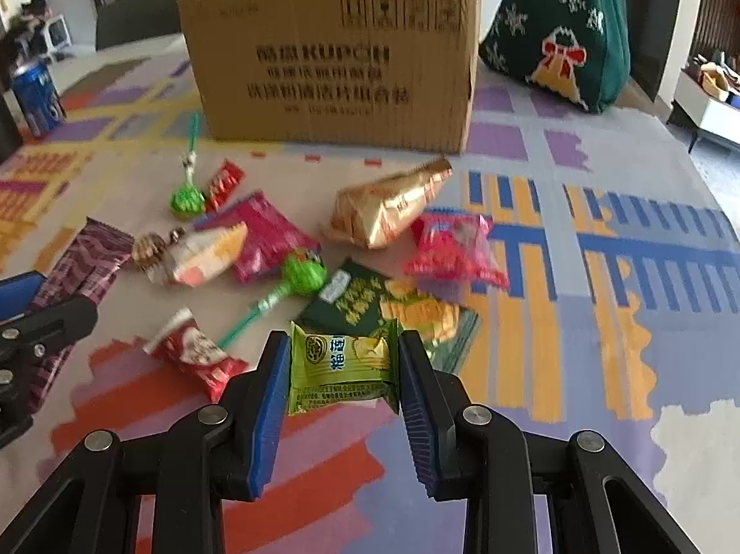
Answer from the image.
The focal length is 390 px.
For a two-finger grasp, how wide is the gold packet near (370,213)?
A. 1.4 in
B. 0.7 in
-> A.
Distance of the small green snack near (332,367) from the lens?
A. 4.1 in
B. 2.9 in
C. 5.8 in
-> A.
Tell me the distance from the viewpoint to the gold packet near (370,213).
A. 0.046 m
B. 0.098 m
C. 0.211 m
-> C.
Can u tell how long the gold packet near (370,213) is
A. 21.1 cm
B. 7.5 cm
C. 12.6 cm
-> B.
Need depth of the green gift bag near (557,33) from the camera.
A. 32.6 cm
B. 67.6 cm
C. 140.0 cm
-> A.
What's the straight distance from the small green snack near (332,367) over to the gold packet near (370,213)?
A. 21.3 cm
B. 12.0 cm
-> B.
